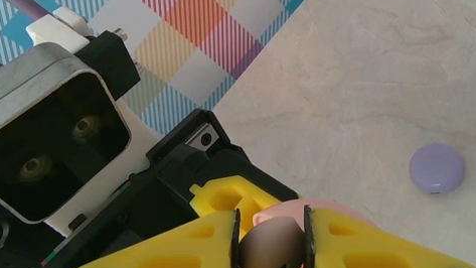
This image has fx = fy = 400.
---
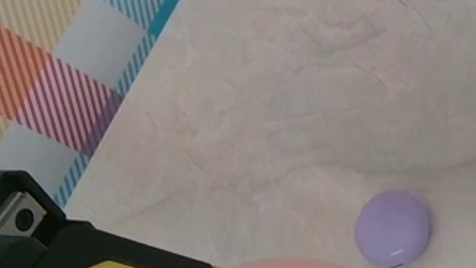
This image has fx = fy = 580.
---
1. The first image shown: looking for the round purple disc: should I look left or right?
right
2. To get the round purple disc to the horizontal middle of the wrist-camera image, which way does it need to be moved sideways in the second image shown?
left
